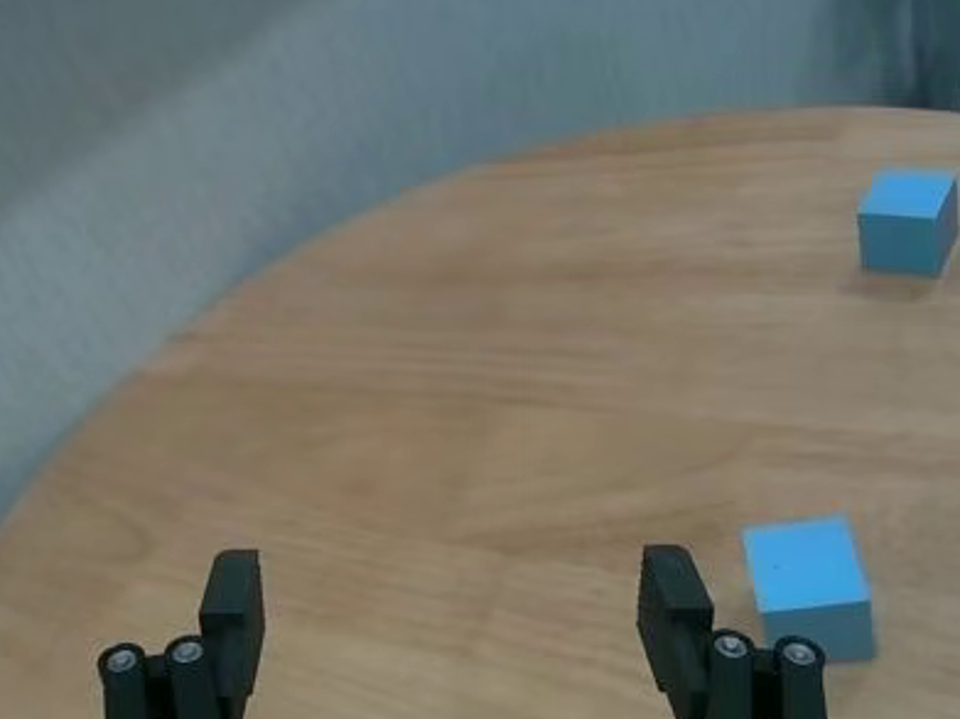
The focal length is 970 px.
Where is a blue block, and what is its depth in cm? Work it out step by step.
Position in the image: (806, 572)
Edges: (758, 602), (867, 584)
Size in the image = √((867 − 758)² + (602 − 584)²) = 110 px
Physical size ≈ 3.0 cm
Distance from the camera = focal length × physical size ÷ size in the image = 970 × 3.0 ÷ 110 = 26.5 cm
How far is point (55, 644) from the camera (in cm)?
41.0
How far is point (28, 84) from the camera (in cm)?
48.5
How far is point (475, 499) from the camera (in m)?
0.39
